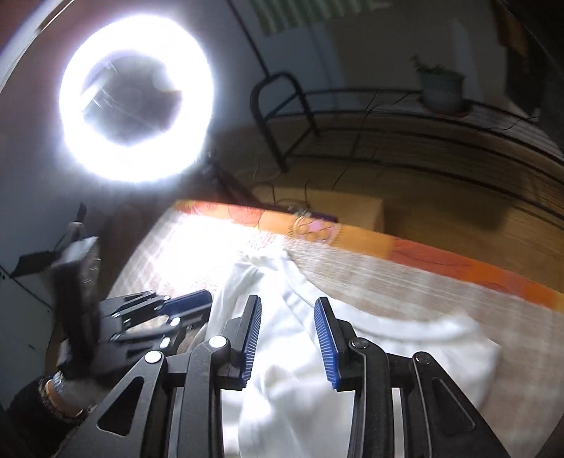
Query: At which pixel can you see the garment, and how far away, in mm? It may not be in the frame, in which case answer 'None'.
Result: x=293, y=370, 142 mm
